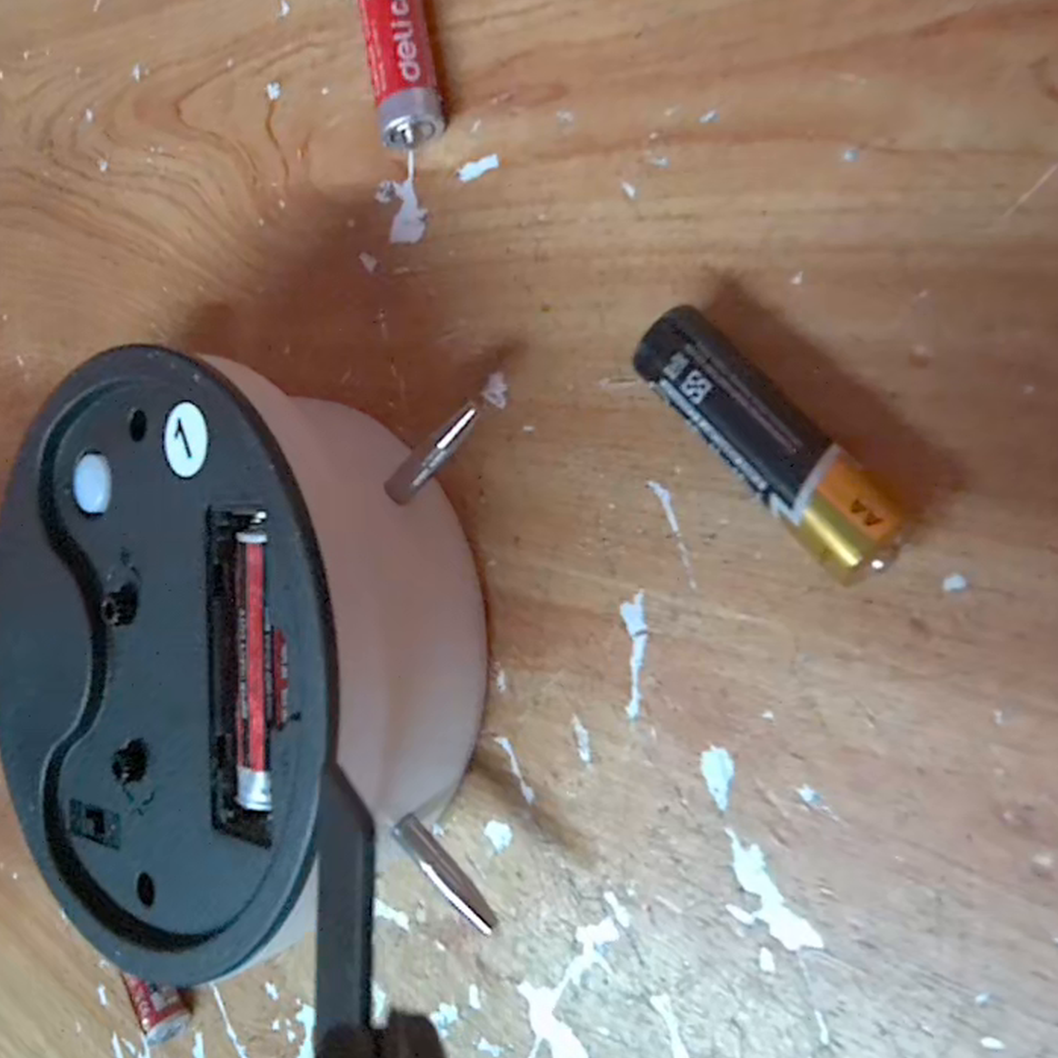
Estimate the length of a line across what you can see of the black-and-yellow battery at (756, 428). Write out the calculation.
True size ≈ 4.9 cm
Opposite edges: (653, 325), (888, 560)
Apparent size = √((888 − 653)² + (560 − 325)²) = 332 px
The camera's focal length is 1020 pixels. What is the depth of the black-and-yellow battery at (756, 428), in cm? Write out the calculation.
Depth = focal length × true size / apparent size = 1020 × 4.9 / 332 = 15.1 cm
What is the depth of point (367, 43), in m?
0.215
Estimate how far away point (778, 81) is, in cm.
16.7
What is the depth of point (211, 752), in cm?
19.2
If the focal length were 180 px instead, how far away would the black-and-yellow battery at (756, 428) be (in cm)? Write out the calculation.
Depth = focal length × true size / apparent size = 180 × 4.9 / 332 = 2.7 cm
